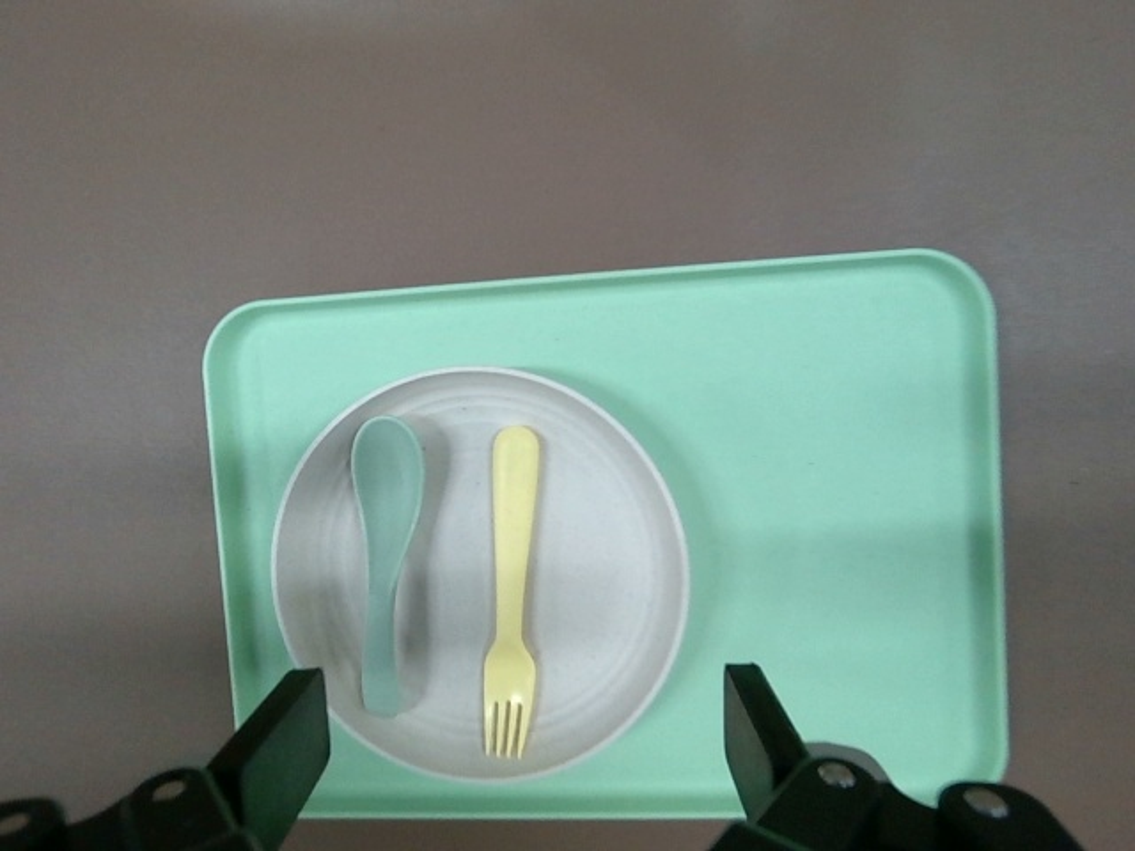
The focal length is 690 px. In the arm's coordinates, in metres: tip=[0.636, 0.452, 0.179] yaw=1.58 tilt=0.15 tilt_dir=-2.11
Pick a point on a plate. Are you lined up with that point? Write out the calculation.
Plate: at (586, 534)
Where the gripper would land: (590, 536)
Error right in the picture ≈ -0.002 m
Error up in the picture ≈ 0.001 m
Picture right, in the arm's axes = (cos(yaw), sin(yaw)) = (cos(1.58), sin(1.58)) = (-0.009, 1.000)
Picture up, in the arm's axes = (-sin(yaw), cos(yaw)) = (-1.000, -0.009)
Move = error right × picture right + error up × picture up = -0.002 × (-0.009, 1.000) + 0.001 × (-1.000, -0.009) = (-0.001, -0.002) m
Target = tip + move = (0.636, 0.452) + (-0.001, -0.002) = (0.635, 0.450) m
Distance to move = √((-0.001)² + (-0.002)²) = 0.002 m
Lined up (within 0.02 m)? 0.002 < 0.02, so yes
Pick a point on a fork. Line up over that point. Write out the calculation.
Fork: at (511, 587)
Where the gripper would land: (590, 536)
Error right in the picture ≈ -0.037 m
Error up in the picture ≈ -0.024 m
Picture right, in the arm's axes = (cos(yaw), sin(yaw)) = (cos(1.58), sin(1.58)) = (-0.009, 1.000)
Picture up, in the arm's axes = (-sin(yaw), cos(yaw)) = (-1.000, -0.009)
Move = error right × picture right + error up × picture up = -0.037 × (-0.009, 1.000) + (-0.024) × (-1.000, -0.009) = (0.024, -0.037) m
Target = tip + move = (0.636, 0.452) + (0.024, -0.037) = (0.660, 0.415) m
Distance to move = √(0.024² + (-0.037)²) = 0.044 m
Lined up already (within 0.02 m)? 0.044 ≥ 0.02, so no
